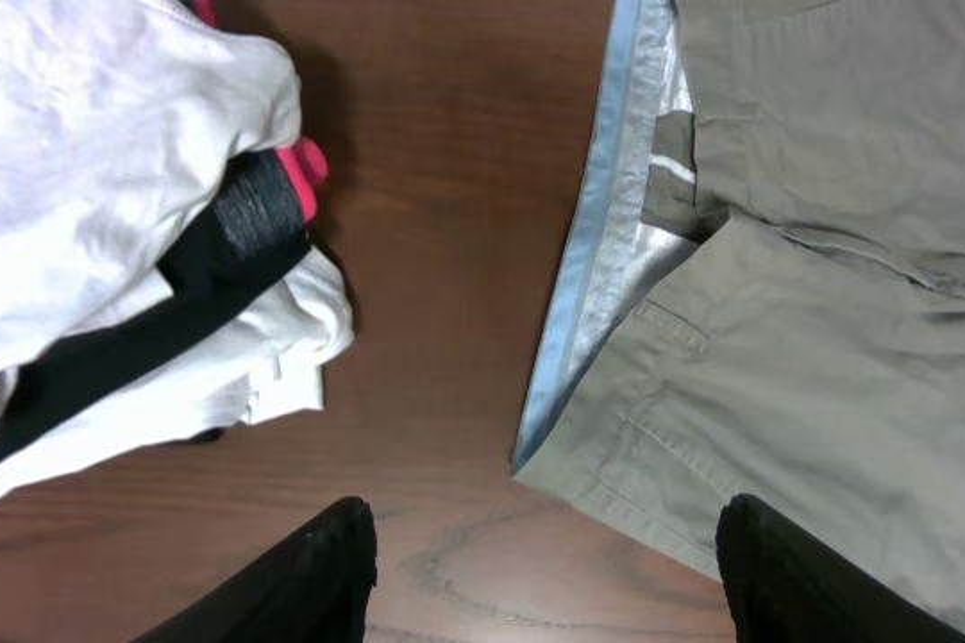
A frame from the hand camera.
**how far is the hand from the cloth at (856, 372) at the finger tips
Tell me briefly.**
35.2 cm.

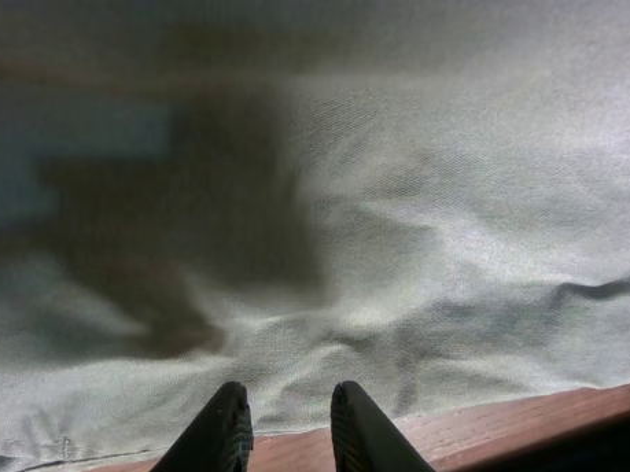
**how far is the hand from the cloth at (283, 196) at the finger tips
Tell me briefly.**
4.5 cm.

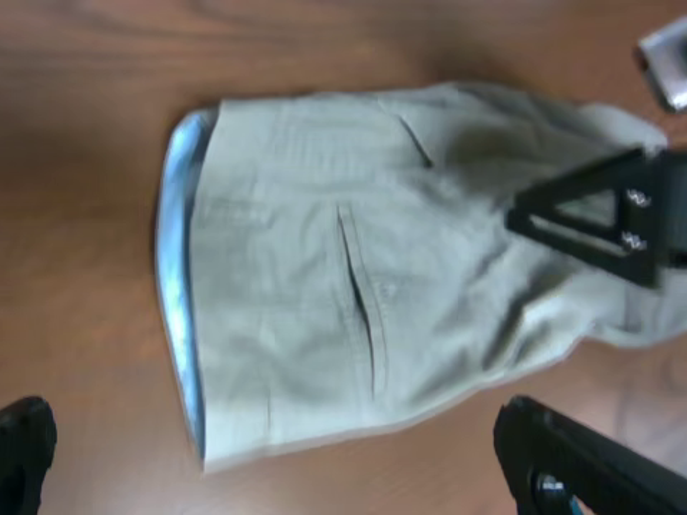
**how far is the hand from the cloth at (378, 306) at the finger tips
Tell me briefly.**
25.5 cm.

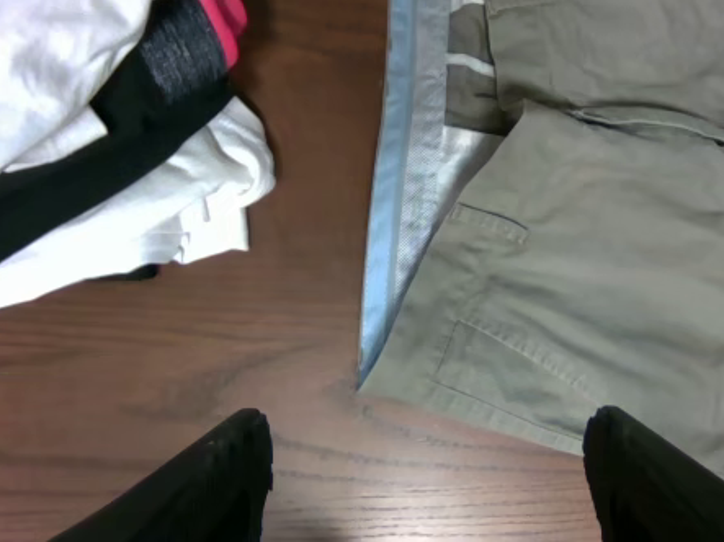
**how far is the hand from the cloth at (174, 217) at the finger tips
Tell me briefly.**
25.1 cm.

